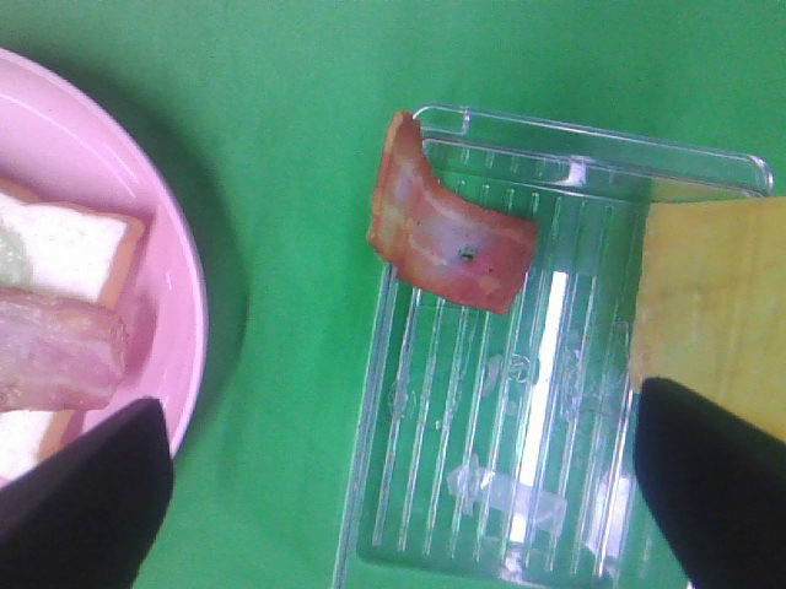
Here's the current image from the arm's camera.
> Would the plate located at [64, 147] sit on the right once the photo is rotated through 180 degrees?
yes
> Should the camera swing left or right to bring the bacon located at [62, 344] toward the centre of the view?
left
